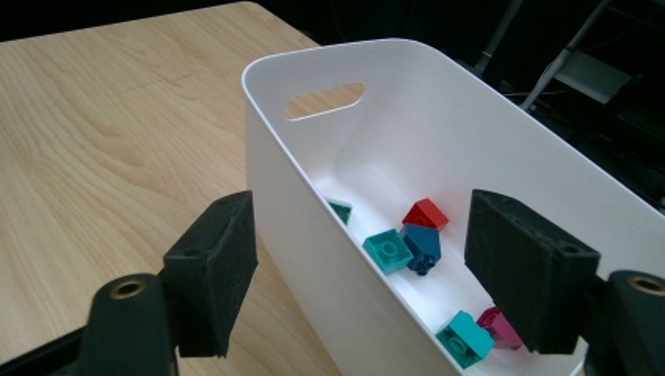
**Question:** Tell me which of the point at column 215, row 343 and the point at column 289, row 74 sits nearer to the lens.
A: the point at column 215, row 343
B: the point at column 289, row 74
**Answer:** A

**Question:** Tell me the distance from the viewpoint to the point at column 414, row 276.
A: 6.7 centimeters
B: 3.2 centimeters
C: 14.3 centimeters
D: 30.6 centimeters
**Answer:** D

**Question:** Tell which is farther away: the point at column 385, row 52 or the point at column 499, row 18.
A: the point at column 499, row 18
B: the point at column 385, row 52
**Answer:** A

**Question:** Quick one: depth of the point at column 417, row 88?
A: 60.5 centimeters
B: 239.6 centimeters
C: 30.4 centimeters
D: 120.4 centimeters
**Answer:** C

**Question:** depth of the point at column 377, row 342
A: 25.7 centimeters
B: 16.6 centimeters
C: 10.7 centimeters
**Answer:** B

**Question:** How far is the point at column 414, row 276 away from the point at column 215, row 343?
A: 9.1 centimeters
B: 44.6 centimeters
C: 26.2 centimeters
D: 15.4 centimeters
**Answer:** C

